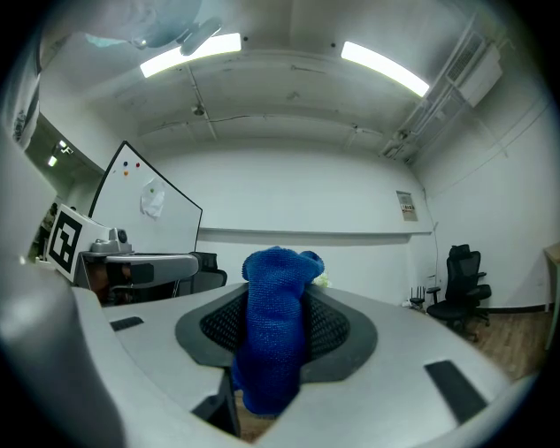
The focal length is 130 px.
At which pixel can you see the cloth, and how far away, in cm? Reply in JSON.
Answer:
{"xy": [273, 334], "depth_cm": 7.5}

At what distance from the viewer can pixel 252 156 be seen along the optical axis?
73.24 inches

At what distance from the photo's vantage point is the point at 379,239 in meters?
1.735

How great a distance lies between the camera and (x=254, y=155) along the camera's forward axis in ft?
6.143

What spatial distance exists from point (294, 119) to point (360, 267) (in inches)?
91.95

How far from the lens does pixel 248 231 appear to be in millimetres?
1716

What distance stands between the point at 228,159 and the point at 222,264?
152.5 cm

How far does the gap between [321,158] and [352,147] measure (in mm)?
776

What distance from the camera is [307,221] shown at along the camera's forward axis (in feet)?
5.294

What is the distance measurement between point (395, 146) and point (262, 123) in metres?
2.393

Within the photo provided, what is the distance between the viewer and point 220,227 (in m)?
1.549

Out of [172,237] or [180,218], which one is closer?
[172,237]

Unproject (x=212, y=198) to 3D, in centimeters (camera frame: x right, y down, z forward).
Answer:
(-89.6, -34.0, 164.9)

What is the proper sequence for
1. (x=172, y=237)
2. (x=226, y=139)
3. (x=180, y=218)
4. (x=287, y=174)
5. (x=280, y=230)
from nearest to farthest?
(x=172, y=237) < (x=180, y=218) < (x=280, y=230) < (x=287, y=174) < (x=226, y=139)

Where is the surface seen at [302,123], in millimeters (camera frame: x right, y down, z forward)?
(341, -1542, 1733)

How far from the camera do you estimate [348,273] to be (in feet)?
5.232

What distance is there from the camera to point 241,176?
1757 millimetres

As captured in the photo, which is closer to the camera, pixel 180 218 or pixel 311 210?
pixel 180 218
